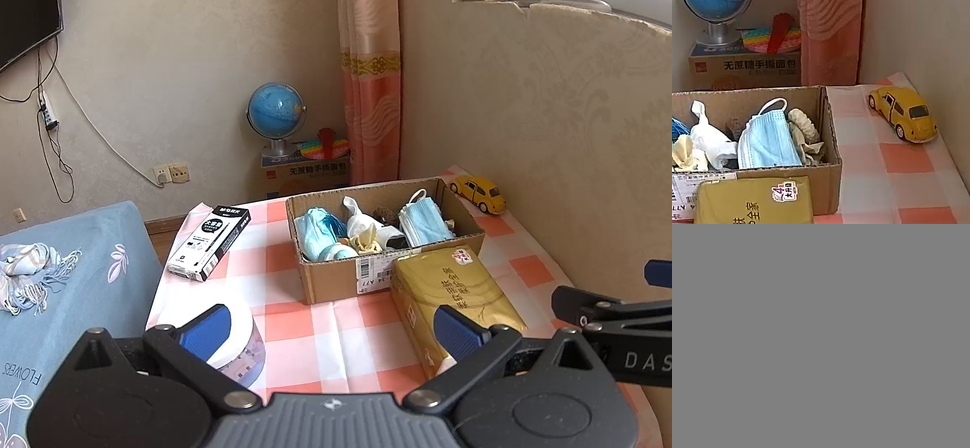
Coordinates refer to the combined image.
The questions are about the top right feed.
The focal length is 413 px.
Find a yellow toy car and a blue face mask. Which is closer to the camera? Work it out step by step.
Yellow toy car: at (903, 114), depth ≈ 49.3 cm
Blue face mask: at (766, 141), depth ≈ 38.3 cm
Depths: 38.3 < 49.3
Closer: blue face mask
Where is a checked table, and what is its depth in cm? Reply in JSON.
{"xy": [916, 155], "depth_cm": 47.6}
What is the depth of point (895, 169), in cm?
45.4
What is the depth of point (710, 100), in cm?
44.6
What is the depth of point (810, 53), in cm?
96.8
